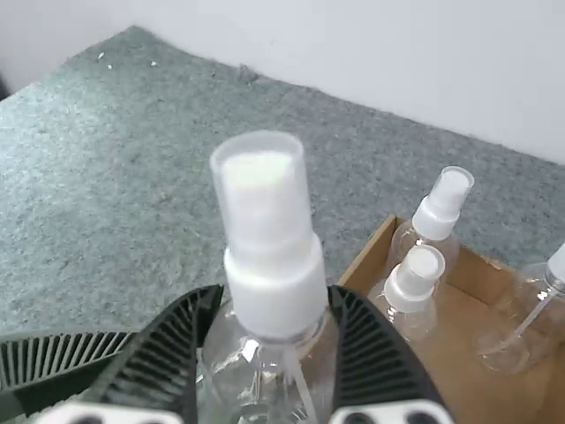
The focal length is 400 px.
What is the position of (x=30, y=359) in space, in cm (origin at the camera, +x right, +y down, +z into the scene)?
(-9.4, 5.3, 14.3)

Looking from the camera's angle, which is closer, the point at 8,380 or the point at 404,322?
the point at 8,380

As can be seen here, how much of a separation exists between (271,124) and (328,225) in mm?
182

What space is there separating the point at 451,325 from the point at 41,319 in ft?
1.16

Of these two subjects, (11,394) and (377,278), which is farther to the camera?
(377,278)

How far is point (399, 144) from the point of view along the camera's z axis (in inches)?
18.90

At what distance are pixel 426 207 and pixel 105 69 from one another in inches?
23.33

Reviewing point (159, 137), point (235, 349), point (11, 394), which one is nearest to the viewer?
point (235, 349)

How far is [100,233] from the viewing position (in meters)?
0.41

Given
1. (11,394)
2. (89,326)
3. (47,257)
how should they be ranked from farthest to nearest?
(47,257)
(89,326)
(11,394)

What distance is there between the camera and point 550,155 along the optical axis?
0.45 meters

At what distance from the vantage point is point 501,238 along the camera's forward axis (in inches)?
15.21

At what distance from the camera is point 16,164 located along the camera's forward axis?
1.633ft

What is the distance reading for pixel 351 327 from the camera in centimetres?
10.6

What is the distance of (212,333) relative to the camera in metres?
0.11

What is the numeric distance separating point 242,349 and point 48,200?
43.4 cm

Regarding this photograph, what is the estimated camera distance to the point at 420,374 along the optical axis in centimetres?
8.9

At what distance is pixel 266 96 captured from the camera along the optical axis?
0.56m

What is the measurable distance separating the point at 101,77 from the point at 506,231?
604mm

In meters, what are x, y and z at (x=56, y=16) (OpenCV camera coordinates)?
(-0.473, -0.396, 0.801)

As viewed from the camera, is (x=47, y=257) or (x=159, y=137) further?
(x=159, y=137)

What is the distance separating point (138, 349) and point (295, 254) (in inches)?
1.65

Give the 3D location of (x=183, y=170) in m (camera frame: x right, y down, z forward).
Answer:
(-0.127, -0.049, 0.470)
